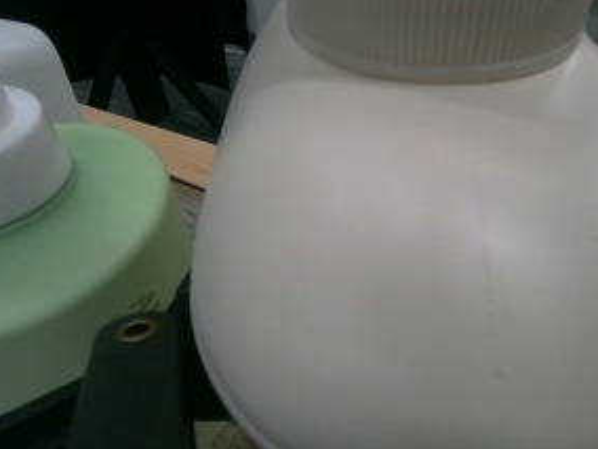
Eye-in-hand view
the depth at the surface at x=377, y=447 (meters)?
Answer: approx. 0.054 m
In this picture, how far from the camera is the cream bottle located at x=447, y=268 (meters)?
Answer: approx. 0.055 m
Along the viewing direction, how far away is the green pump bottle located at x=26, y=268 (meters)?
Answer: approx. 0.113 m
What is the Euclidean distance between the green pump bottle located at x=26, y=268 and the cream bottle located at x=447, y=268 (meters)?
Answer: approx. 0.099 m
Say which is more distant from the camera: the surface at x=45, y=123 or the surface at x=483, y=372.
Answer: the surface at x=45, y=123
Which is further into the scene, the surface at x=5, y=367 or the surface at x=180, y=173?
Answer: the surface at x=180, y=173
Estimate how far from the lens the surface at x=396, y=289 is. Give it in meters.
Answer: approx. 0.056 m
